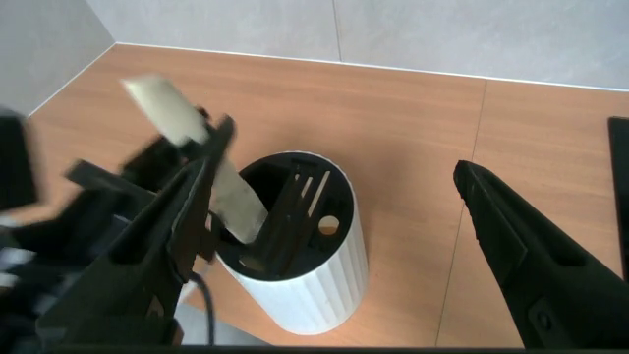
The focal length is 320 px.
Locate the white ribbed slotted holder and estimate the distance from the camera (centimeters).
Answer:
(316,285), 29.8 centimeters

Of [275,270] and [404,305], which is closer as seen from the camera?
[275,270]

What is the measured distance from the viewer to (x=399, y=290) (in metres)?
0.45

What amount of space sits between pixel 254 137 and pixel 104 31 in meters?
0.73

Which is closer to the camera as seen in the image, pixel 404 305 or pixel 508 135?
pixel 404 305

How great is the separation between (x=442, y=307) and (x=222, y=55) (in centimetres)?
84.1

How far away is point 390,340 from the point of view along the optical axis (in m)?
0.41

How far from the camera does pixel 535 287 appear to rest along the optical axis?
0.08 m

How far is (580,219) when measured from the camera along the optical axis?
1.519 feet

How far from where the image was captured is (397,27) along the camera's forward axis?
664mm

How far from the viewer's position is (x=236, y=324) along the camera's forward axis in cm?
46.0

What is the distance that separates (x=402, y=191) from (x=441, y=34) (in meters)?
0.34

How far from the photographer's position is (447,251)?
0.47 meters

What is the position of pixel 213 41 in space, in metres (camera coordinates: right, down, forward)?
(-0.275, -0.376, 0.894)

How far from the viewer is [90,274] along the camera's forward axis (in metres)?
0.07

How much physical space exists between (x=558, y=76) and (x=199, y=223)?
0.76 m

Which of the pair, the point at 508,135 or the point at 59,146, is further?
the point at 59,146

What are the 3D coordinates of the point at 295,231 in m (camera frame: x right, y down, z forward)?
(-0.016, 0.052, 0.302)
